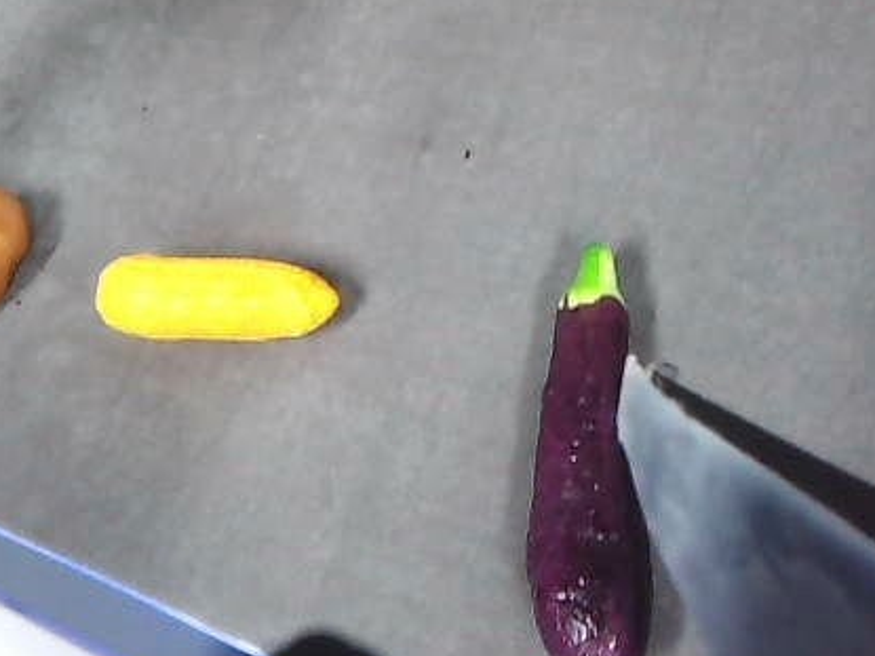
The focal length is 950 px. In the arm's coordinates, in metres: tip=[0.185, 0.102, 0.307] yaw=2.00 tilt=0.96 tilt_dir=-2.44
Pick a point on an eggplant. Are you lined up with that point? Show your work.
Eggplant: pixel (589, 562)
Where the gripper would land, going straight down: (562, 629)
Offset right in the picture ≈ 0.013 m
Offset up in the picture ≈ 0.021 m
Picture right, in the arm's axes = (cos(yaw), sin(yaw)) = (cos(2.00), sin(2.00)) = (-0.416, 0.909)
Picture up, in the arm's axes = (-sin(yaw), cos(yaw)) = (-0.909, -0.416)
Move = offset right × picture right + offset up × picture up = 0.013 × (-0.416, 0.909) + 0.021 × (-0.909, -0.416) = (-0.024, 0.003) m
Goal = tip + move = (0.185, 0.102) + (-0.024, 0.003) = (0.161, 0.105) m
Length of the move = √((-0.024)² + 0.003²) = 0.024 m
Lined up (within 0.02 m)? 0.024 ≥ 0.02, so no
